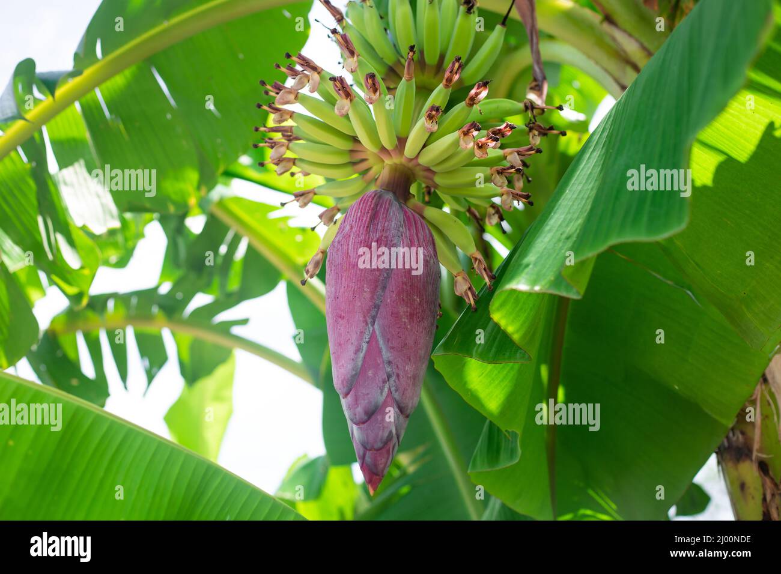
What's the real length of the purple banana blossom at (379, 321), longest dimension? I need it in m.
In the real world, the longest dimension of the purple banana blossom at (379, 321) is about 0.241 metres.

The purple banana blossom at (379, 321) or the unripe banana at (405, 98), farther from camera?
When the purple banana blossom at (379, 321) and the unripe banana at (405, 98) are compared by camera distance, the farther is the unripe banana.

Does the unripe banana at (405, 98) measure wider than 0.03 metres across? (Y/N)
N

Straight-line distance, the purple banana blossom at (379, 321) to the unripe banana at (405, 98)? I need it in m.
The purple banana blossom at (379, 321) and the unripe banana at (405, 98) are 0.240 metres apart.

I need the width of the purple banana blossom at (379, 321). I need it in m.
The true width of the purple banana blossom at (379, 321) is 0.087 metres.

